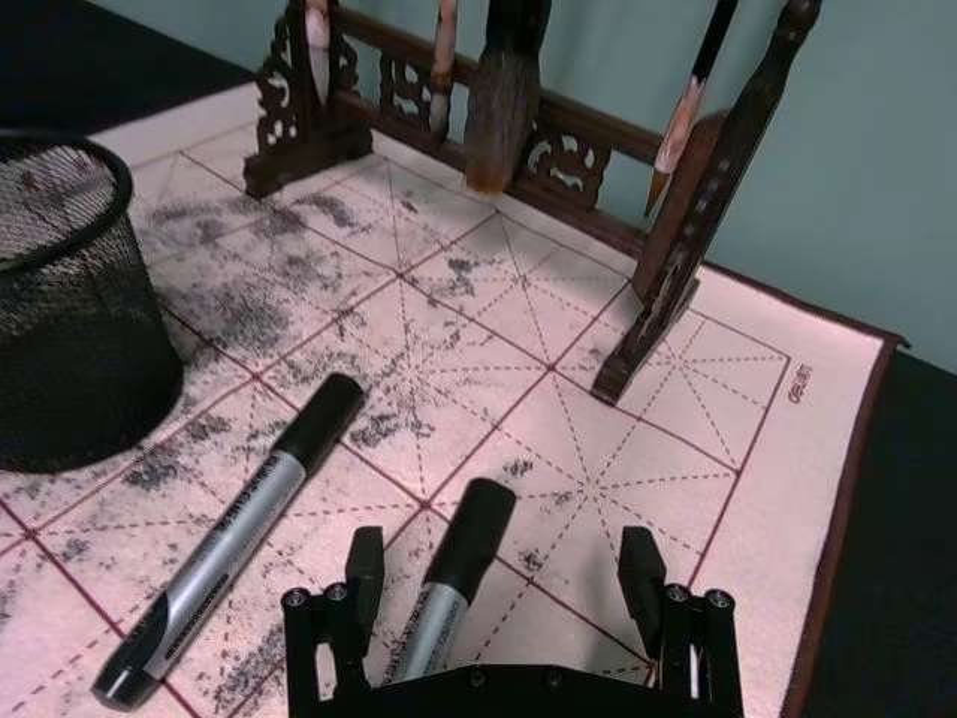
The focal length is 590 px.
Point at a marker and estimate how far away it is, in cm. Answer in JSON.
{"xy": [177, 614], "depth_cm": 18.3}
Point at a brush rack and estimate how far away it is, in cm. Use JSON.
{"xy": [307, 135], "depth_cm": 37.8}
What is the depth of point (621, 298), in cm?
34.7
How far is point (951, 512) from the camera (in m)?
0.260
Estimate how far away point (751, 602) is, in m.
0.221
